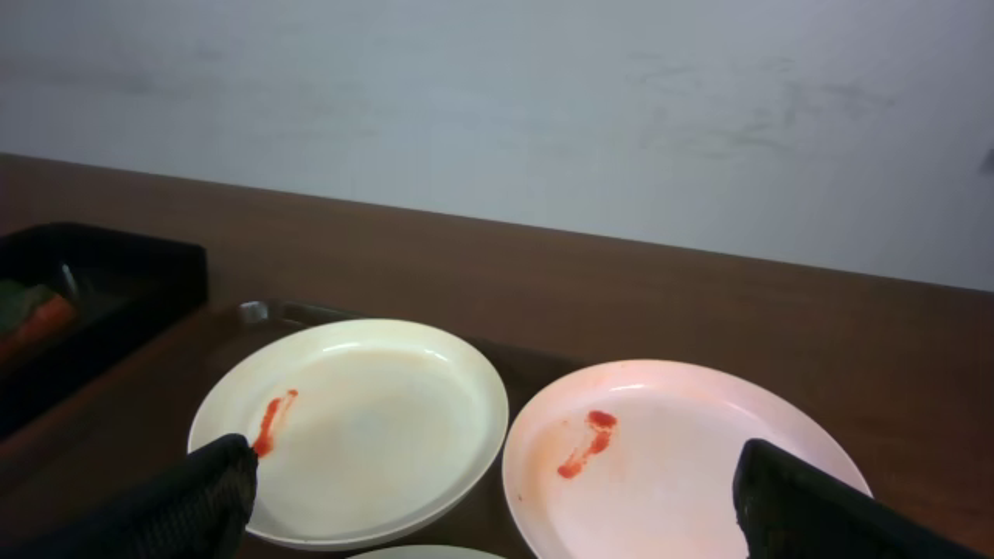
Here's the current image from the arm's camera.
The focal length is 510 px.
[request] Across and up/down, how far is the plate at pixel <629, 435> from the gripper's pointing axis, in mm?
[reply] Right 85 mm, then down 150 mm.
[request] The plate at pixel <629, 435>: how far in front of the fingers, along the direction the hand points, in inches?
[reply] 6.9 in.
